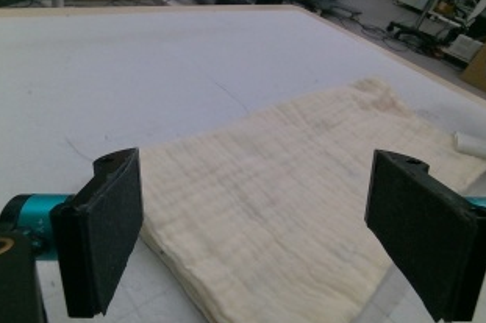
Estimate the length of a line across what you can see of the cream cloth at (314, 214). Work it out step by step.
Physical size ≈ 14.2 cm
Edge pixels: (218, 130), (384, 275)
Apparent size = √((384 - 218)² + (275 - 130)²) = 220 px
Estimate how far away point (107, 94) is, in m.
0.259
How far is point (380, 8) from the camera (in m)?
3.891
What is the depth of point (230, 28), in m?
0.438
